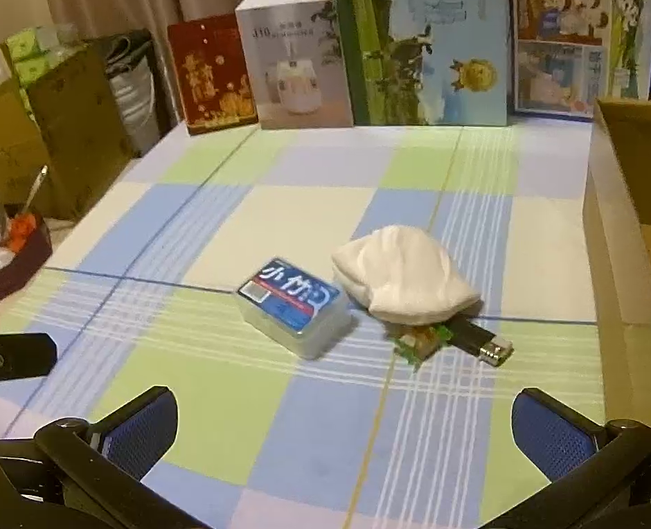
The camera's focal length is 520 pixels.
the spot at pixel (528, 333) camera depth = 37 centimeters
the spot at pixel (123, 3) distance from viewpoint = 159 centimeters
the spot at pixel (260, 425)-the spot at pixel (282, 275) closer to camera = The spot at pixel (260, 425)
